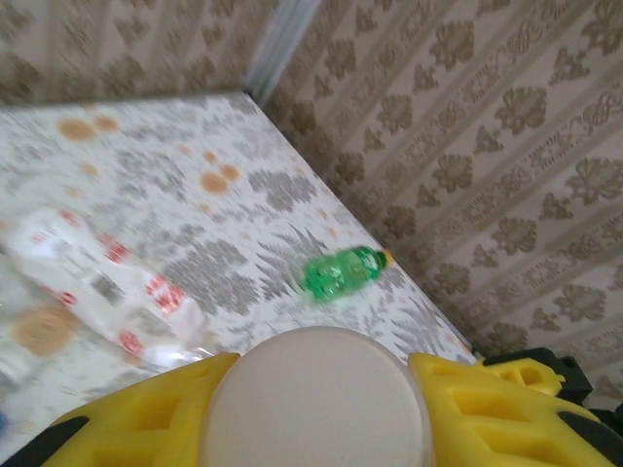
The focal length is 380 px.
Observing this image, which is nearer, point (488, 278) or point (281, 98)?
point (488, 278)

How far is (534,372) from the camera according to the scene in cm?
19.9

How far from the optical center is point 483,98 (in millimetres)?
561

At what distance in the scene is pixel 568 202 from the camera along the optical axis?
0.546 metres

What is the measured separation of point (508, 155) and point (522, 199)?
0.072 m

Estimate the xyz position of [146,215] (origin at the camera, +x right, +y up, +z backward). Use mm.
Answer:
(-203, 22, -455)

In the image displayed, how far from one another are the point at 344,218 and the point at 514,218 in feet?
0.892

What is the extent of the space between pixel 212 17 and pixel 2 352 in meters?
0.523

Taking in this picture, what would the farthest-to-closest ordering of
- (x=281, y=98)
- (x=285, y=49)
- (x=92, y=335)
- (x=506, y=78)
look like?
(x=281, y=98) > (x=285, y=49) > (x=506, y=78) > (x=92, y=335)

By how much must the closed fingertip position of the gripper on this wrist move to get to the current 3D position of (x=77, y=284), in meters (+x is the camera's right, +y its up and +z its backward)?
(-0.213, -0.011, -0.241)

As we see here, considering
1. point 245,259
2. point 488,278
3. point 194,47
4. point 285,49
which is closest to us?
point 245,259

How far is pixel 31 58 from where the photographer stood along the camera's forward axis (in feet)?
1.445

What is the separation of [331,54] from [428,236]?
1.215ft

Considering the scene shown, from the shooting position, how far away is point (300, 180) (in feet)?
2.166

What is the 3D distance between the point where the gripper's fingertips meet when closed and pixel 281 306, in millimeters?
392

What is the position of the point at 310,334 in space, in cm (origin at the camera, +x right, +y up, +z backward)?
(-0.1, -2.0, -7.7)

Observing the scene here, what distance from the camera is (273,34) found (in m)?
0.693

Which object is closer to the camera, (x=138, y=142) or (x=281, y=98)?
(x=138, y=142)

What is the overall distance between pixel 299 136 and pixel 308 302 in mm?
396

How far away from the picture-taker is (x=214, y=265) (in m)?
0.464

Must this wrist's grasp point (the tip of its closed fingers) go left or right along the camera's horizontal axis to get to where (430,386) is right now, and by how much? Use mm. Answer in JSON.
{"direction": "right", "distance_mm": 21}

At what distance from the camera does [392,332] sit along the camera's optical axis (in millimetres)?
557

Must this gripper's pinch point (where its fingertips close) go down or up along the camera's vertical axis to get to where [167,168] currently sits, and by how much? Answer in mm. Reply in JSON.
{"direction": "up", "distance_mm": 124}

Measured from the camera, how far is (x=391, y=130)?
25.93 inches

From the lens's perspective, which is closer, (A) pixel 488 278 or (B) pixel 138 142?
(B) pixel 138 142

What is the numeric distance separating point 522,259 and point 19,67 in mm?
739

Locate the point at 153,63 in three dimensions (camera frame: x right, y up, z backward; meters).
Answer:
(-0.244, 0.258, -0.568)
